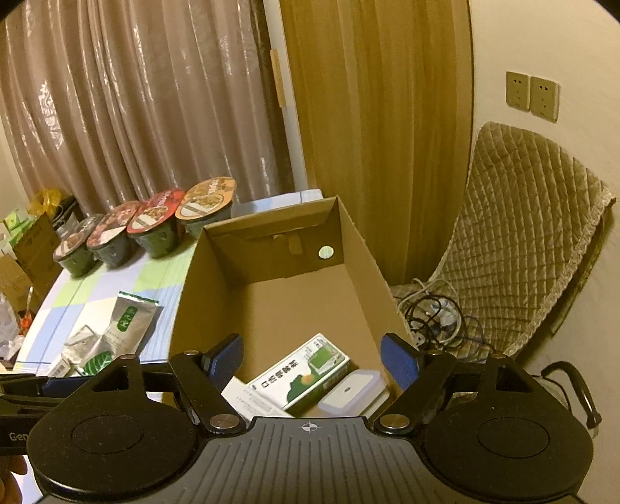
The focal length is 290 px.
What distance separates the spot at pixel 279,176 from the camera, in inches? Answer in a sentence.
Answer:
The depth is 61.9 in.
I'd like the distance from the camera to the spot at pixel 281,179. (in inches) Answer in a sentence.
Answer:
The depth is 62.4 in.
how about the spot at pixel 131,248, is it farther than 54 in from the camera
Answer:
No
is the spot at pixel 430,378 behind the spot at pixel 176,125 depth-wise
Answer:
No
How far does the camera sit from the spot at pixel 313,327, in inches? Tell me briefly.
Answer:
Around 16.2 in.
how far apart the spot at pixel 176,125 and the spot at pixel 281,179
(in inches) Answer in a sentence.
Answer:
It's about 26.6 in.
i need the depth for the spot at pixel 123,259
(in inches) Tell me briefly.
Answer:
Somewhere near 24.0 in.
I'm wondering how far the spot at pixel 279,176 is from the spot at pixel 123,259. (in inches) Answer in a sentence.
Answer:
I get 44.3 in.
